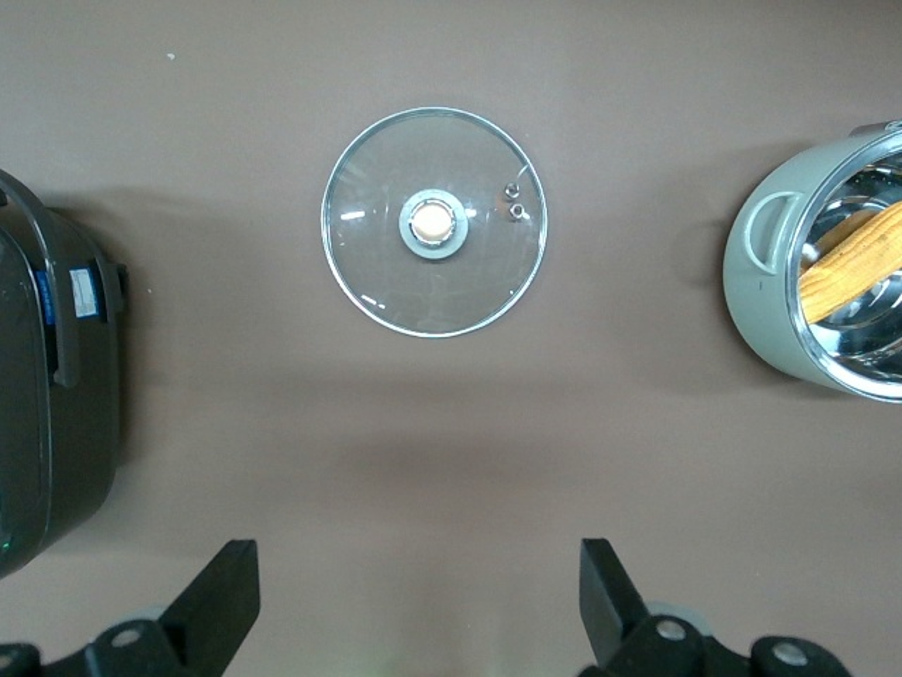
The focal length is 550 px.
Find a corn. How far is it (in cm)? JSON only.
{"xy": [851, 261], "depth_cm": 53.4}
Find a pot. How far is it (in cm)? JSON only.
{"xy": [767, 303], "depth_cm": 50.3}
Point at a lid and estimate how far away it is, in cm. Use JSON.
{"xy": [434, 223], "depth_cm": 53.9}
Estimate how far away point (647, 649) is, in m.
0.099
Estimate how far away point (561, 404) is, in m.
0.619
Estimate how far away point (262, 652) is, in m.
0.667
